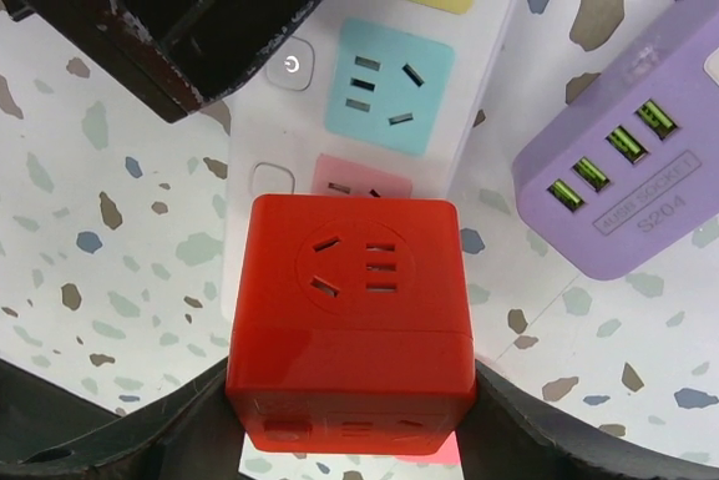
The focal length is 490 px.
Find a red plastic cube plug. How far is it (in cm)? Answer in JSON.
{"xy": [352, 360], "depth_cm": 11.9}
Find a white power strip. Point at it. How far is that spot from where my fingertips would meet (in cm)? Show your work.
Where the fingertips would meet: at (350, 364), depth: about 14.9 cm
White power strip: at (363, 105), depth: about 15.0 cm
Forward = object depth - fingertip depth = 15.0 - 14.9 = 0.1 cm
Right of the fingertips: about 0.4 cm
Down from the fingertips: about -7.9 cm
Total distance = sqrt(forward^2 + right^2 + down^2) = sqrt(0.1^2 + 0.4^2 + (-7.9)^2) = 7.9 cm
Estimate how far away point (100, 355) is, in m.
0.302
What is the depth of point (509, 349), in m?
0.233
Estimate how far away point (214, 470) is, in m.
0.111
